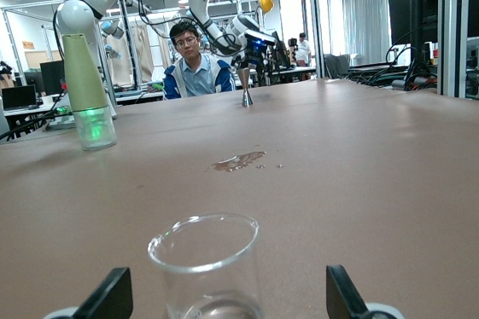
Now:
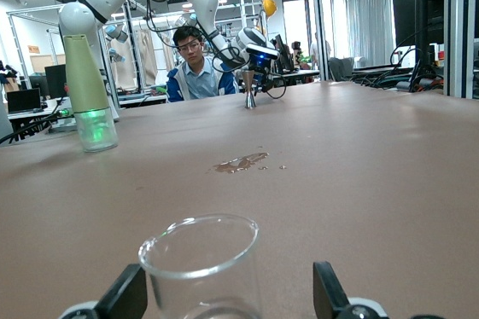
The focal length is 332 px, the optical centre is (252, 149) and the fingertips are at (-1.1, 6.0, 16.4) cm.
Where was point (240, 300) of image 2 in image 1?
[241, 293]
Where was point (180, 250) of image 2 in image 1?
[185, 246]
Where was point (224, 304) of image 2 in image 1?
[226, 296]
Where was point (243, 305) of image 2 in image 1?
[244, 298]
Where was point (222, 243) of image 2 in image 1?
[224, 240]
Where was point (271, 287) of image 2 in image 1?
[269, 281]
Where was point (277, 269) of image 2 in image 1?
[275, 264]
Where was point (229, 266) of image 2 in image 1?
[231, 262]
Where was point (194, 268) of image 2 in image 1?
[198, 263]
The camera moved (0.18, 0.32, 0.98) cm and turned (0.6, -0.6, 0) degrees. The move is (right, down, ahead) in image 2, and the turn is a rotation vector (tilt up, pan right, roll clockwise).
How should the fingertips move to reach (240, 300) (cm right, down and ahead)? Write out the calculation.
In image 1: (241, 293)
Lens distortion: small
With the camera's turn undone = (241, 293) rotated by (-0.6, 0.6, 0) degrees = (244, 297)
Parallax in x = 244 − 240 = 4 px, too small to triangulate
Depth by eye ≈ 16.5 cm
Right of the camera = (x − centre x) × depth ÷ focal length = (240 − 252) × 16.5 ÷ 332 = -0.6 cm
Down from the camera = (y − centre y) × depth ÷ focal length = (300 − 149) × 16.5 ÷ 332 = 7.5 cm
From the fingertips = (right, down, depth) − fingertips = (-0.6, 7.5, 16.5) − (-1.1, 6.0, 16.4) = (0.5, 1.5, 0.1) cm
Between the fingers? maybe
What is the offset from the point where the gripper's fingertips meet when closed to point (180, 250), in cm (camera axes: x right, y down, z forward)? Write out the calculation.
In image 1: (185, 246)
Lens distortion: small
With the camera's turn undone = (185, 246) rotated by (-0.6, 0.6, 0) degrees = (188, 250)
Parallax in x = 188 − 180 = 8 px, too small to triangulate
Depth by eye ≈ 16.1 cm
Right of the camera = (x − centre x) × depth ÷ focal length = (180 − 252) × 16.1 ÷ 332 = -3.5 cm
Down from the camera = (y − centre y) × depth ÷ focal length = (250 − 149) × 16.1 ÷ 332 = 4.9 cm
From the fingertips = (right, down, depth) − fingertips = (-3.5, 4.9, 16.1) − (-1.1, 6.0, 16.4) = (-2.4, -1.1, -0.3) cm
Between the fingers? maybe
